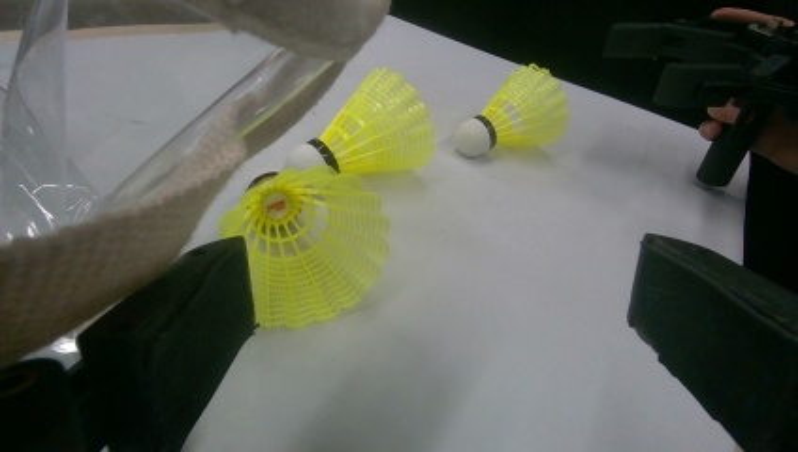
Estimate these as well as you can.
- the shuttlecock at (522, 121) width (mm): 49
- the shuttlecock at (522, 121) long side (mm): 69
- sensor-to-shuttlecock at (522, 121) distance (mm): 295
